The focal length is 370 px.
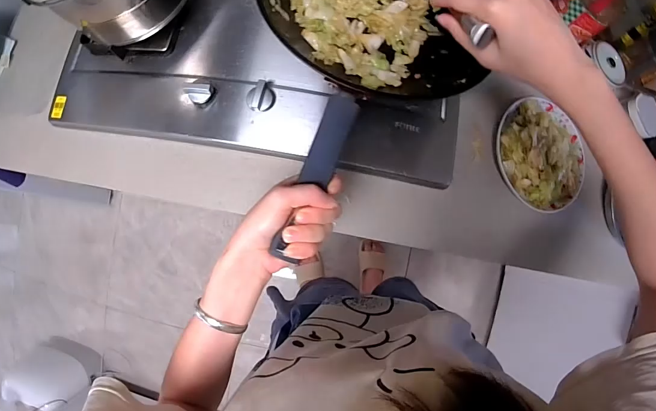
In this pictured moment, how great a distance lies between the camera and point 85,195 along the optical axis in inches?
53.86

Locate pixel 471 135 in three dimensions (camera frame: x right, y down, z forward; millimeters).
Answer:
(235, -115, 563)

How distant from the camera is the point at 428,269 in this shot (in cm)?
147.3

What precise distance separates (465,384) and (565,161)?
0.482 m

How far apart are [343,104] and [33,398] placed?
4.911 ft

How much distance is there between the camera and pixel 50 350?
1285mm

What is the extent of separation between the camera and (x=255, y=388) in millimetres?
254

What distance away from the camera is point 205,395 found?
331 mm

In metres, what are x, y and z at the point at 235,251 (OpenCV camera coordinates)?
(-0.081, 0.041, 0.316)

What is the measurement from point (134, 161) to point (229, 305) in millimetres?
342

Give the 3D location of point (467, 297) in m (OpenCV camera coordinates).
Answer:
(0.621, 0.396, 1.513)

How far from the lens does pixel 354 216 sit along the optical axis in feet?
1.786

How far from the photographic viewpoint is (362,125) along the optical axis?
532 mm

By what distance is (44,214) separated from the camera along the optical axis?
136.3 cm

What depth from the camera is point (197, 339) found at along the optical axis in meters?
0.335
